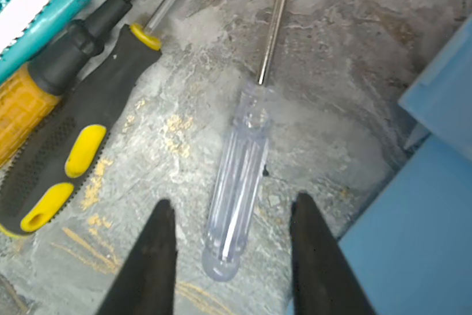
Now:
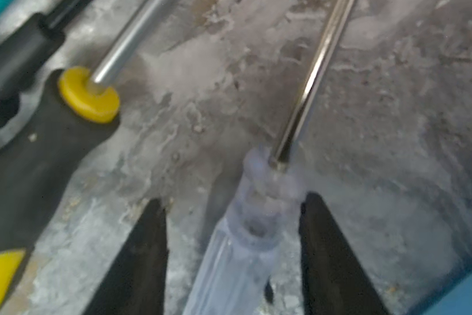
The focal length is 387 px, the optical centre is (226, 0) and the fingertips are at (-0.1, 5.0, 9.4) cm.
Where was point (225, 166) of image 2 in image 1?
[225, 94]
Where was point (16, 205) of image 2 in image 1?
[105, 95]
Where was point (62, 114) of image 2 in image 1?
[132, 40]
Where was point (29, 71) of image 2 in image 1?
[113, 21]
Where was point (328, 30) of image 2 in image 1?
[281, 0]
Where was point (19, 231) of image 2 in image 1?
[105, 112]
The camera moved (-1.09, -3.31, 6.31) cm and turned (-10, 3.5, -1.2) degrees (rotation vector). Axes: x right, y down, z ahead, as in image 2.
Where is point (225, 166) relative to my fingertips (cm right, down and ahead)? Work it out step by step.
Same point in image 1: (225, 94)
Lens distortion: small
Without the rotation = (225, 94) rotated by (10, -3.5, 1.2) degrees = (200, 25)
Shift in y = 25 - 166 = -141 px
Pixels from centre = 25 - 0 = 25 px
Depth = (focal length * move down - pixels from centre * move ahead) / shift = (387 * (-3.31) - 25 * 6.31) / (-141) = (-1280.97 - 157.75) / (-141) = -1438.72 / (-141) = 10.2 cm
Right of the camera ≈ 0.0 cm
Down from the camera ≈ 4.1 cm
From the fingertips = (right, down, depth) - fingertips = (0.0, 4.1, 10.2) - (-0.1, 5.0, 9.4) = (0.1, -0.9, 0.8) cm
Is that point where the fingertips would close? maybe
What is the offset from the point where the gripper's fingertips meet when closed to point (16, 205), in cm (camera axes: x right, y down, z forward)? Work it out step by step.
Same point in image 1: (105, 95)
Lens distortion: small
Without the rotation = (105, 95) rotated by (10, -3.5, 1.2) degrees = (81, 24)
Shift in y = 24 - 205 = -181 px
Pixels from centre = 24 - 0 = 24 px
Depth = (focal length * move down - pixels from centre * move ahead) / shift = (387 * (-3.31) - 24 * 6.31) / (-181) = (-1280.97 - 151.44) / (-181) = -1432.41 / (-181) = 7.9 cm
Right of the camera ≈ -4.3 cm
Down from the camera ≈ 3.9 cm
From the fingertips = (right, down, depth) - fingertips = (-4.3, 3.9, 7.9) - (-0.1, 5.0, 9.4) = (-4.2, -1.1, -1.5) cm
Is that point where the fingertips would close? maybe
